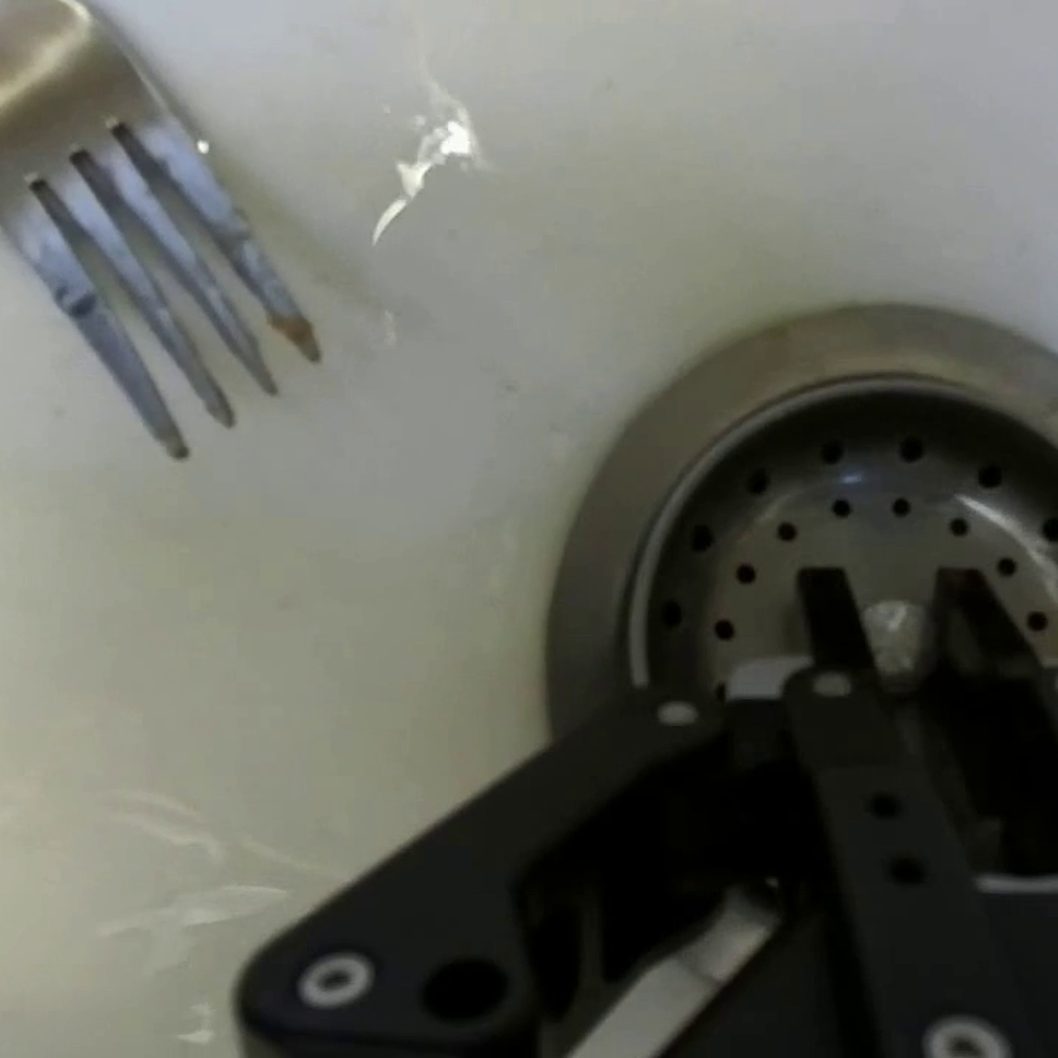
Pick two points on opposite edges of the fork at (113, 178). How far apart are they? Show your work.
Physical span ≈ 2.8 cm
Edge pixels: (17, 250), (190, 121)
Apparent span = √((190 - 17)² + (250 - 121)²) = 216 px
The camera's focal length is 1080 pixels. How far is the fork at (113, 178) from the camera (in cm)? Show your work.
Distance from the camera = focal length × physical span / apparent span = 1080 × 2.8 / 216 = 14.0 cm
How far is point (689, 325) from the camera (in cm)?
16.1
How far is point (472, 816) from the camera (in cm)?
10.2
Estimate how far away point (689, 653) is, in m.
0.164
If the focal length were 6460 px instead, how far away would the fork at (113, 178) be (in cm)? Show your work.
Distance from the camera = focal length × physical span / apparent span = 6460 × 2.8 / 216 = 83.7 cm
